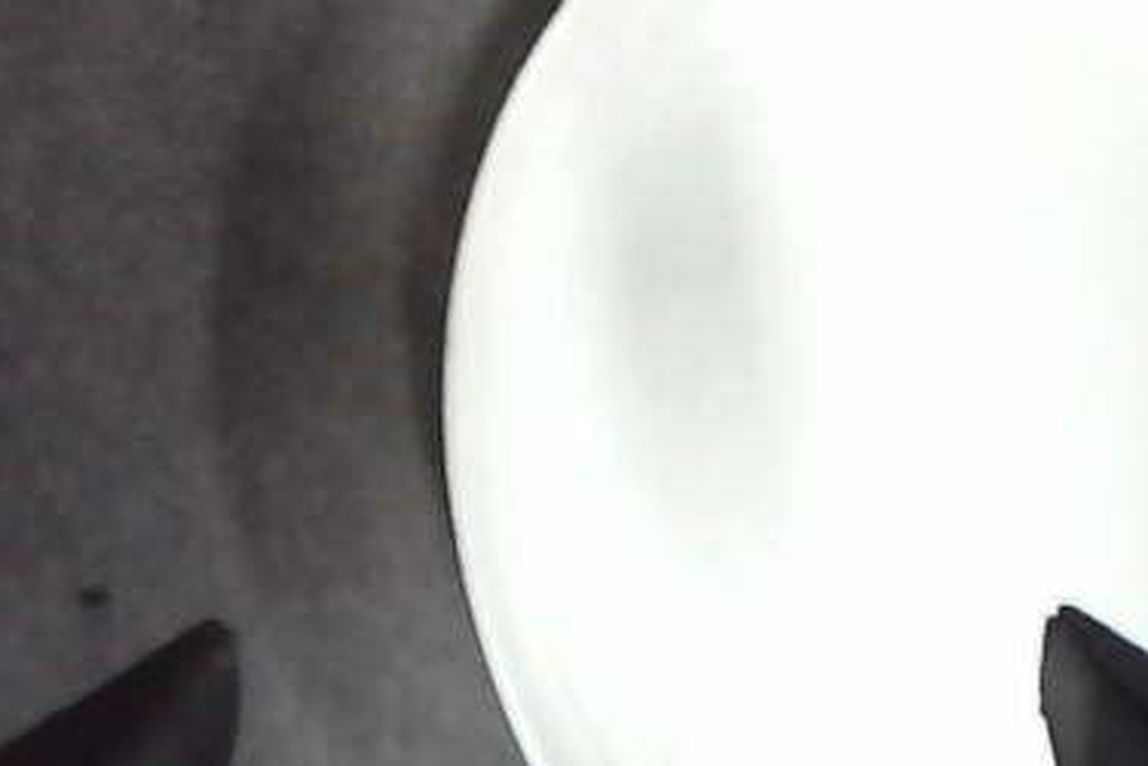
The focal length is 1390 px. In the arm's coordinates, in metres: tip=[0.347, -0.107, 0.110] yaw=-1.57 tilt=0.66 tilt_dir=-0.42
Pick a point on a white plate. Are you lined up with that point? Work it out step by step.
White plate: pixel (990, 381)
Going straight down, the gripper lands at: (499, 658)
Gap right in the picture ≈ 0.088 m
Gap up in the picture ≈ 0.046 m
Picture right, in the arm's axes = (cos(yaw), sin(yaw)) = (cos(-1.57), sin(-1.57)) = (0.001, -1.000)
Picture up, in the arm's axes = (-sin(yaw), cos(yaw)) = (1.000, 0.001)
Move = gap right × picture right + gap up × picture up = 0.088 × (0.001, -1.000) + 0.046 × (1.000, 0.001) = (0.046, -0.088) m
Target = tip + move = (0.347, -0.107) + (0.046, -0.088) = (0.393, -0.195) m
Distance to move = √(0.046² + (-0.088)²) = 0.099 m
Lined up (within 0.02 m)? 0.099 ≥ 0.02, so no
